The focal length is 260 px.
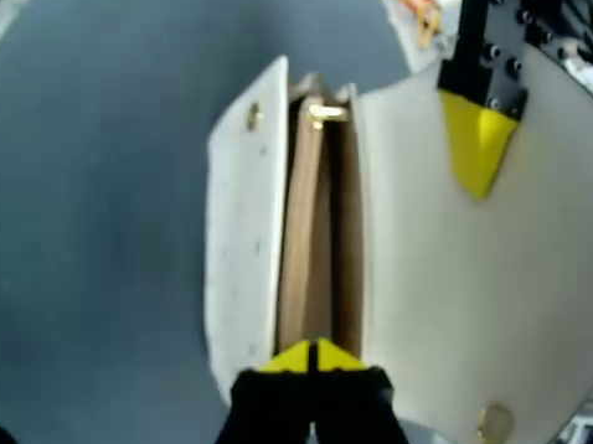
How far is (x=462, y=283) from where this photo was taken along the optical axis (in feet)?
0.33

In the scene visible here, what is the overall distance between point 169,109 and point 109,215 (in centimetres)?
10.5

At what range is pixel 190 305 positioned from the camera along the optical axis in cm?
19.3

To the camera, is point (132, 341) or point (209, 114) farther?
point (209, 114)

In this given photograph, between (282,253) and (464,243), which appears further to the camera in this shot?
(282,253)

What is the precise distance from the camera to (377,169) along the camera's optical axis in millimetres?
149

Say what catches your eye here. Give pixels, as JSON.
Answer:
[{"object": "gold snap", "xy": [496, 427]}, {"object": "gold stud", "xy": [256, 117]}]

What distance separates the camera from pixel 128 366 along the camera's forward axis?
15.6cm

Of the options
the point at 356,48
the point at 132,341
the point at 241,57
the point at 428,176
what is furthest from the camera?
the point at 356,48

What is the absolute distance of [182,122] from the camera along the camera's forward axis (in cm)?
20.9

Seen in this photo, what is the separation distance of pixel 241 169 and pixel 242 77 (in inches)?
5.75

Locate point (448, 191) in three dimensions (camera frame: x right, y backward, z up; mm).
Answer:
(69, -107, 15)

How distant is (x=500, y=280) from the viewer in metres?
0.08

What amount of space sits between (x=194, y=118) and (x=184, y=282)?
0.14 metres

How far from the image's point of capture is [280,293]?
0.12 m

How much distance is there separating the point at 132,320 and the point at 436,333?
207mm

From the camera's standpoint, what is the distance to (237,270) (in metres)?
0.15

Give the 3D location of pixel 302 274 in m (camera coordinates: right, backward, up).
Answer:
(0.003, -0.122, -0.025)
